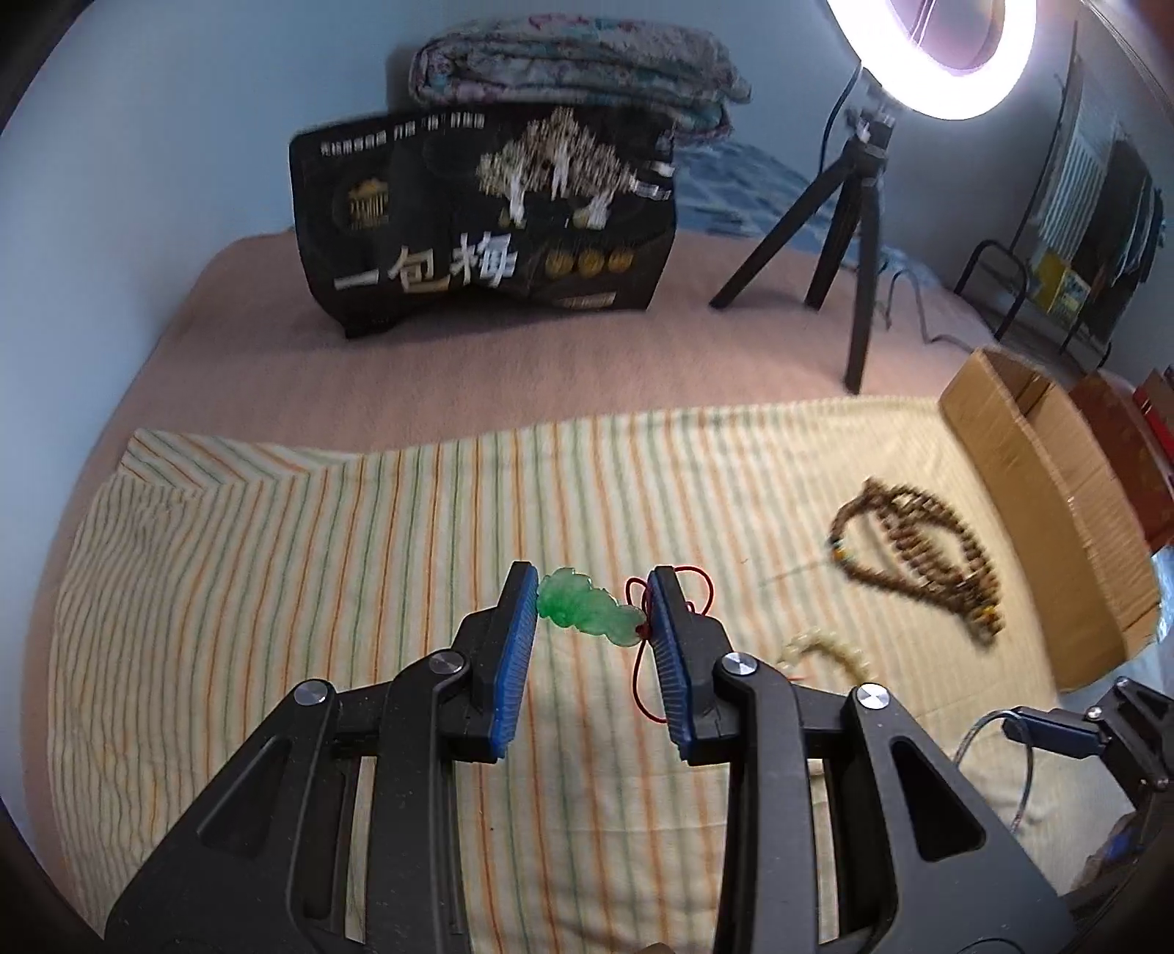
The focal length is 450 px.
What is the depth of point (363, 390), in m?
0.226
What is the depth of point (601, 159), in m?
0.226
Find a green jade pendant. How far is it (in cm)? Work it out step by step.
Location: (587, 609)
Edges: (539, 584), (641, 636)
Size in the image = sqrt((641 - 539)**2 + (636 - 584)**2) = 114 px
Physical size ~ 3.0 cm
Depth = focal length * physical size / size in the image = 450 * 3.0 / 114 = 11.8 cm
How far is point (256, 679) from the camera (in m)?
0.121
